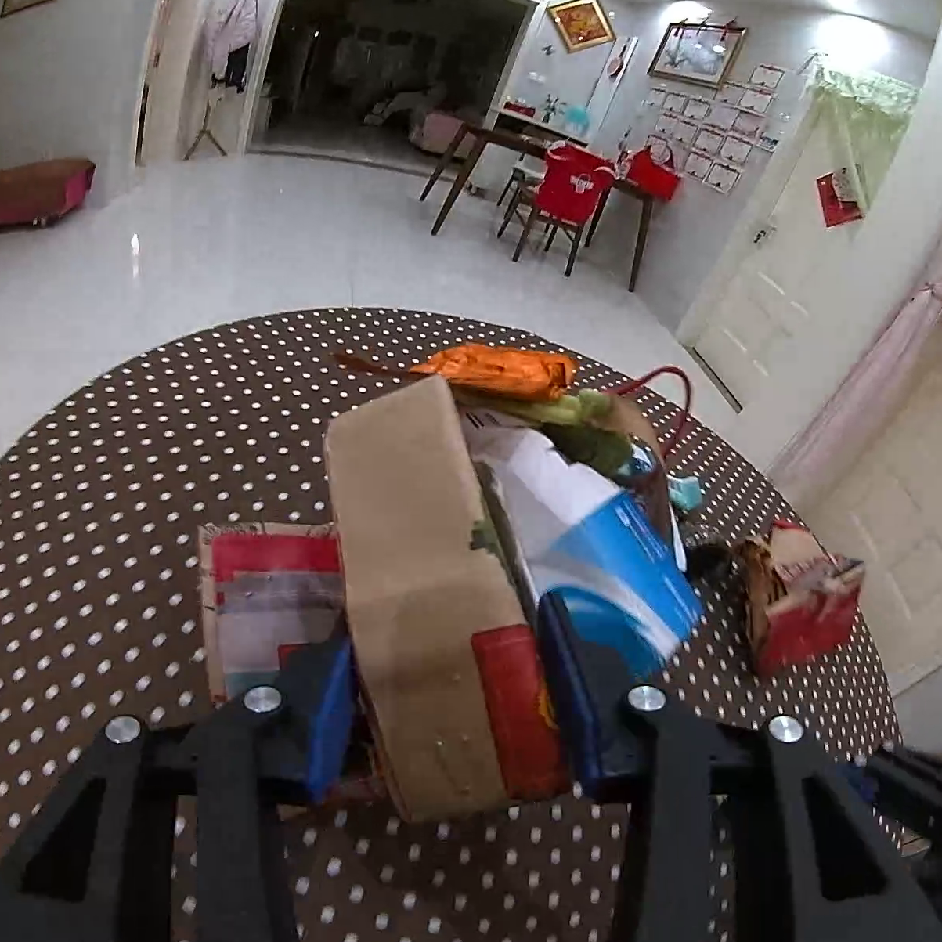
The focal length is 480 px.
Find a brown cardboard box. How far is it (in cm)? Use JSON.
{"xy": [423, 572], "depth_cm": 9.4}
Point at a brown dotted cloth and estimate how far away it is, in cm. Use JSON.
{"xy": [53, 621], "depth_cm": 12.4}
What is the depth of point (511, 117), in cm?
319.3
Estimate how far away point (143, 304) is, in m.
1.36
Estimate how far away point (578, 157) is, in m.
2.10
